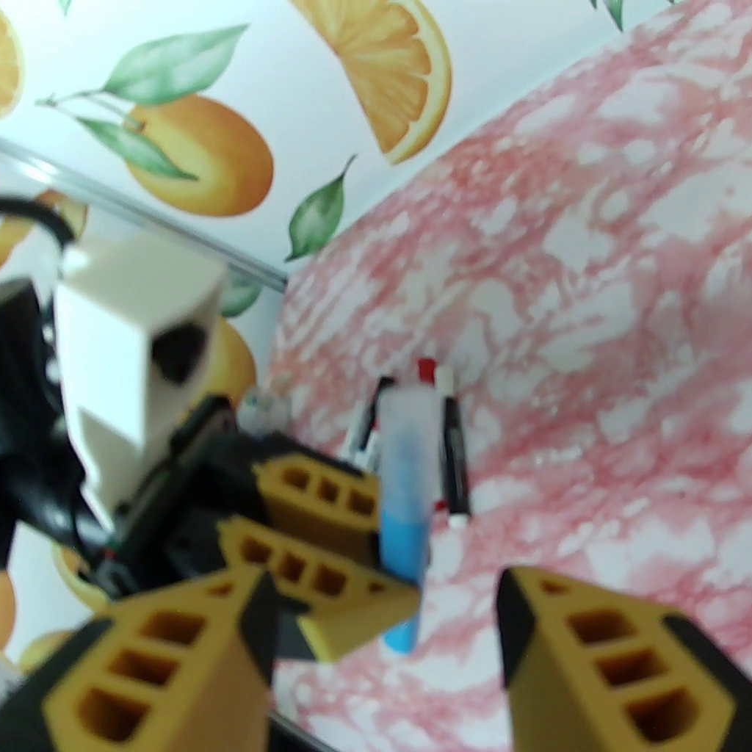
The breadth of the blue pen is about 1.3 centimetres.
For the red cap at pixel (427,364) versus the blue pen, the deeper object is the red cap.
